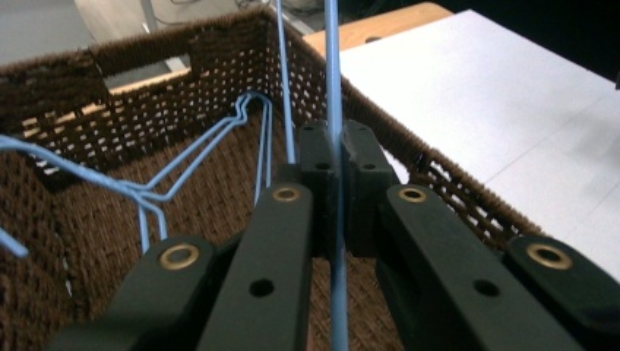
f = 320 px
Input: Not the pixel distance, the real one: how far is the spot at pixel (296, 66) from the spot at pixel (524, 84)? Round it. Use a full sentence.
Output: The 3D distance between the spot at pixel (296, 66) and the spot at pixel (524, 84) comes to 16 inches.
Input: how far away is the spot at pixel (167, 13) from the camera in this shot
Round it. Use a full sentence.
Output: From the lens, the spot at pixel (167, 13) is about 72 inches away.
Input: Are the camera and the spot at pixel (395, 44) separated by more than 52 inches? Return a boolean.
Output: false
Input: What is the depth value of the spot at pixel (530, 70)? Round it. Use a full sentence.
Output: The z-distance from the camera to the spot at pixel (530, 70) is 21 inches.
